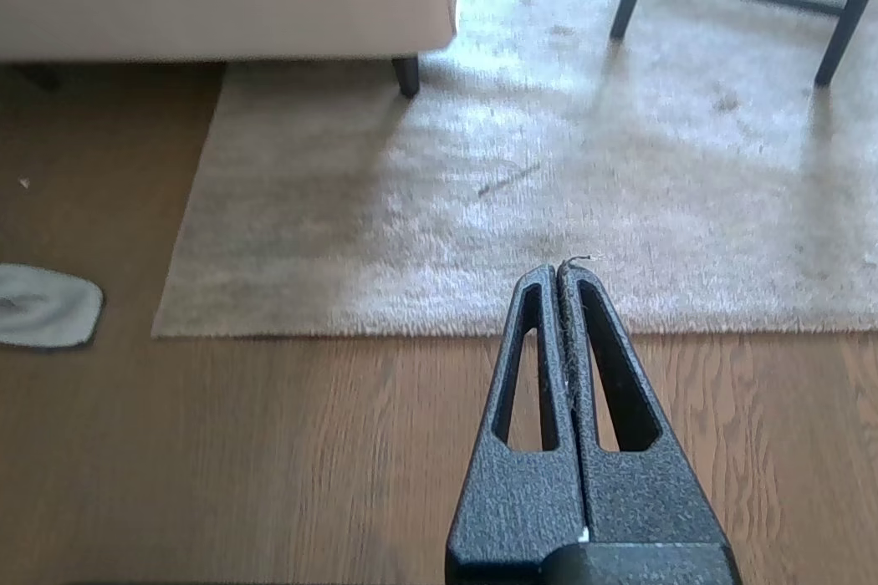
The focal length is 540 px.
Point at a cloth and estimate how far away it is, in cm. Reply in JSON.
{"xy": [35, 305], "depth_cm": 74.9}
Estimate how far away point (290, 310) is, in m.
0.770
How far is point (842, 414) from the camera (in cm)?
71.0
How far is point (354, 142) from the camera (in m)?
0.890
